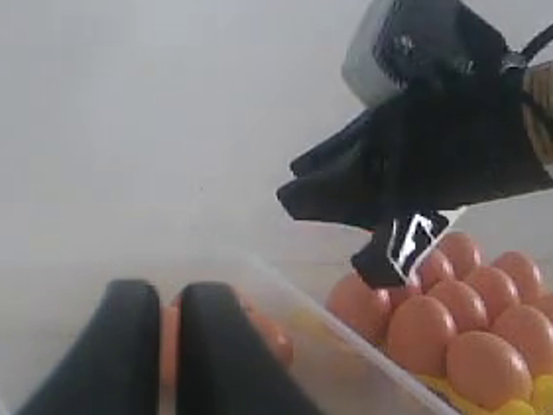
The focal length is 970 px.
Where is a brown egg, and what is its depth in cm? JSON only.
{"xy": [487, 368], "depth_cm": 59.4}
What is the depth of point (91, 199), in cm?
70.1
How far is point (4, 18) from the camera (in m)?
0.63
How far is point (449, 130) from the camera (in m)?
0.46
